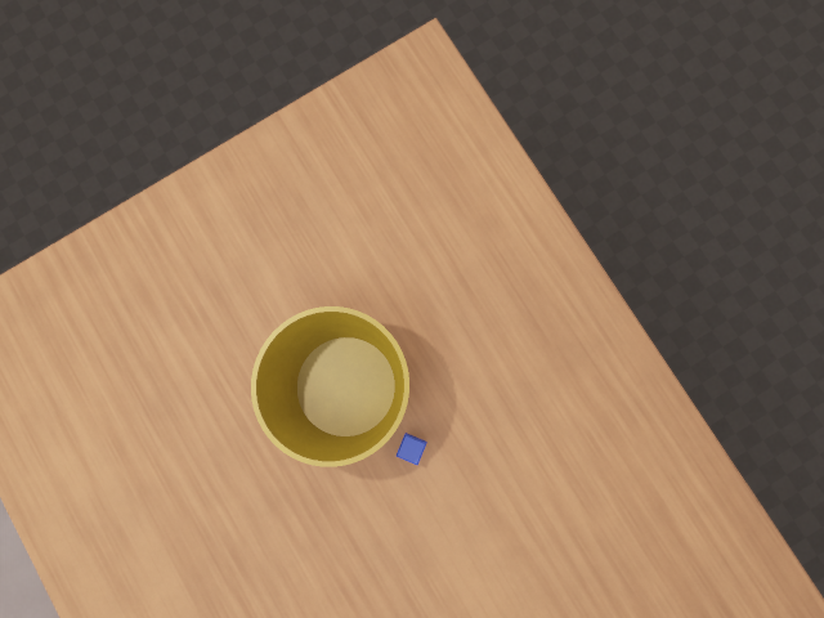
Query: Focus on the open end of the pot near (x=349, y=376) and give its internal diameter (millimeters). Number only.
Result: 103
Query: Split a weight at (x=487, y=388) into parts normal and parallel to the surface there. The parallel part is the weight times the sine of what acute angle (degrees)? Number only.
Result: 0
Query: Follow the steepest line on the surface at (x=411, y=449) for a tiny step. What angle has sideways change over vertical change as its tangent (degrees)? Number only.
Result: 90
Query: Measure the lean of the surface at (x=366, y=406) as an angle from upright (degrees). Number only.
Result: 90
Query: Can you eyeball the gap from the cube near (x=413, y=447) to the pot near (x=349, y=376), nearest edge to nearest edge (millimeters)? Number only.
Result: 15
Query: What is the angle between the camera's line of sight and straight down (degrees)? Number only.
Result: 8
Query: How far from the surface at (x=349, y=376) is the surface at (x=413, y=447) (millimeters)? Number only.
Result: 78
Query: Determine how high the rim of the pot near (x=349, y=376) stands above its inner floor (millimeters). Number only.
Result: 80
